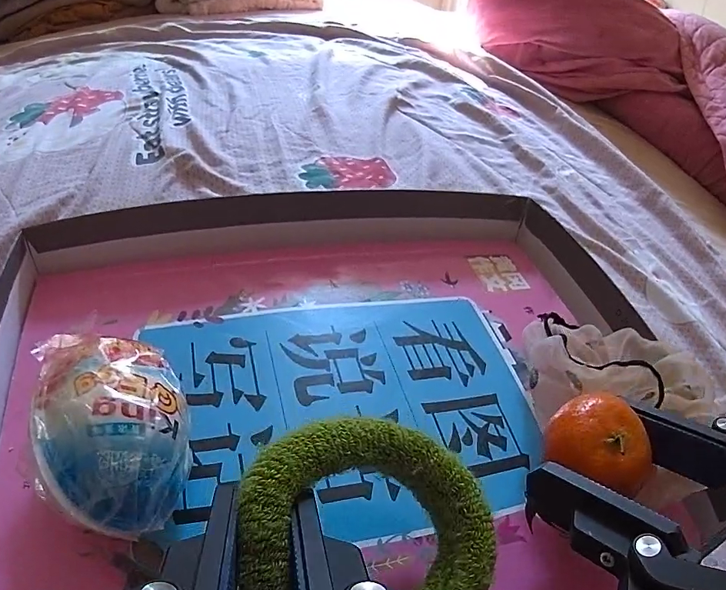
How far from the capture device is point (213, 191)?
0.961 feet

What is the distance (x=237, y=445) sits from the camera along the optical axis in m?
0.159

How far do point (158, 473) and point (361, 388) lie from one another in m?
0.095

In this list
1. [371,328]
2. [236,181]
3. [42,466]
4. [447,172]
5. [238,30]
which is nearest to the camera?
[42,466]

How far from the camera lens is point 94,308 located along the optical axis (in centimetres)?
19.9

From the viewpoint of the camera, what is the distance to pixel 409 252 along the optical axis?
267mm

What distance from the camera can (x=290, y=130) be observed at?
0.373 m

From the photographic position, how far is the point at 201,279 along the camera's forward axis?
22.5 centimetres

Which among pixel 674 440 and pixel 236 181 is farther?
pixel 236 181

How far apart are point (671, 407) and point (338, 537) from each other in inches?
5.04

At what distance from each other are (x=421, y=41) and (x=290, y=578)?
737 millimetres

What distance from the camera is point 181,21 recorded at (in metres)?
0.650

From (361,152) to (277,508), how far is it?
307 millimetres

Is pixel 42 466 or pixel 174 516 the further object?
pixel 174 516

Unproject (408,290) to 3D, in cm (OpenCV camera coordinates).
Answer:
(2.3, -0.3, 24.2)

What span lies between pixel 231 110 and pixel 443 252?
24.0cm

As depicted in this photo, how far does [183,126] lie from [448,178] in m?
0.213

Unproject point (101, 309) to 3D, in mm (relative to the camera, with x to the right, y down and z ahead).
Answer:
(-121, 4, 199)

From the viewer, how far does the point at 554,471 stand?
0.125 metres

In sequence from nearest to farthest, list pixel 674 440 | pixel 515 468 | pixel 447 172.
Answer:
1. pixel 674 440
2. pixel 515 468
3. pixel 447 172

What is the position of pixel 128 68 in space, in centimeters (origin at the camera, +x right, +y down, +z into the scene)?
(-25.4, -27.8, 46.3)

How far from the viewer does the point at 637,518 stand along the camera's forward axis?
0.325ft

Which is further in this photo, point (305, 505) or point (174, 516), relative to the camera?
point (174, 516)
